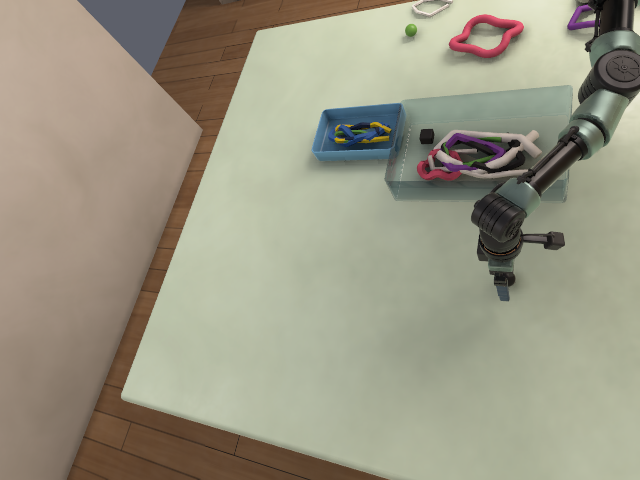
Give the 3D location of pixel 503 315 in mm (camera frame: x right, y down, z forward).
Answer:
(372, 153, 929)

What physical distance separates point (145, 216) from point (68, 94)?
0.67 meters

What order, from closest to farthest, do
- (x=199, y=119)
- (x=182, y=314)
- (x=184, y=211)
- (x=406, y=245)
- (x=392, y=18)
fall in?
(x=406, y=245) → (x=182, y=314) → (x=392, y=18) → (x=184, y=211) → (x=199, y=119)

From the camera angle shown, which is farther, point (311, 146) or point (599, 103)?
point (311, 146)

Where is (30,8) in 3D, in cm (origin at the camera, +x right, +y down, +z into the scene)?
(-114.7, -91.7, 181.5)

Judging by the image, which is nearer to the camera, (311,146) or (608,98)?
(608,98)

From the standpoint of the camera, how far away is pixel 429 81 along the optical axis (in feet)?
4.15

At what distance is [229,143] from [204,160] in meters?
1.19

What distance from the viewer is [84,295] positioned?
2.09 metres

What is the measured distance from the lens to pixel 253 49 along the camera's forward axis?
1648mm

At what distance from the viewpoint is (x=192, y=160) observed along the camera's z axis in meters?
2.65

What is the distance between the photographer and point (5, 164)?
1.76 metres

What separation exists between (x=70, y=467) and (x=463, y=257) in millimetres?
2045

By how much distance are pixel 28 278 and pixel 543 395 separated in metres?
1.90

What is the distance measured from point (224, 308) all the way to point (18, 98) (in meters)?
1.32

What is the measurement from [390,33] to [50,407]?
201.2 cm

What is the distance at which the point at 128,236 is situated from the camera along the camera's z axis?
7.514 ft

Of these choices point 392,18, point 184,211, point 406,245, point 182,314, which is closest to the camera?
point 406,245

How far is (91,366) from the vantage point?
2140 mm

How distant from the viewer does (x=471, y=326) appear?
944mm

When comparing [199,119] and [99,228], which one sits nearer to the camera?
[99,228]

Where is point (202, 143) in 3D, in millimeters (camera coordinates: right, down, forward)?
(-687, -564, 2680)

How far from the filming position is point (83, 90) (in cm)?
203.4
